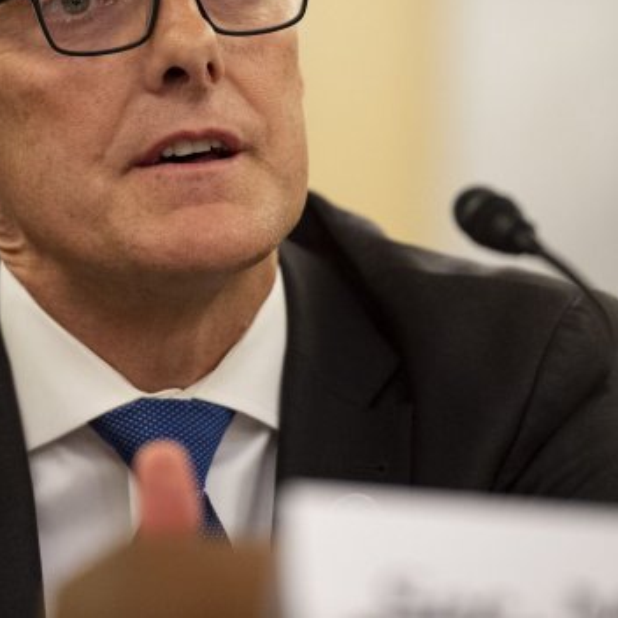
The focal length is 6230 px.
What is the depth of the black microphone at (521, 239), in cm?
259.2
